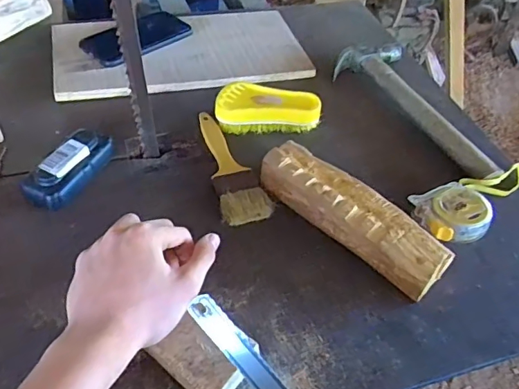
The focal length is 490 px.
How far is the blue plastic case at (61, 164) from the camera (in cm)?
51.5
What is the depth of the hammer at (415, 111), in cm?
63.4
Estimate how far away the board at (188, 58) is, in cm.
69.6
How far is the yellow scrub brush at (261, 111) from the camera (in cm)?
58.7
